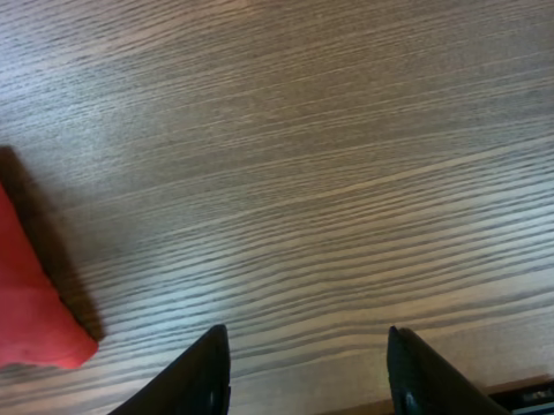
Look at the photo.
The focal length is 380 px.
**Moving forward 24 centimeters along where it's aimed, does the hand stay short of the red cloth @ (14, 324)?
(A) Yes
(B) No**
B

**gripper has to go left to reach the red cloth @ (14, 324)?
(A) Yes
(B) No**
A

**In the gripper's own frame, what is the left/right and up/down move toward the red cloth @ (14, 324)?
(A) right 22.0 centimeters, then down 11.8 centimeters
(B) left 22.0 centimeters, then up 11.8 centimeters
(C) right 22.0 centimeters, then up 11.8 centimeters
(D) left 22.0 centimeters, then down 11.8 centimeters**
D

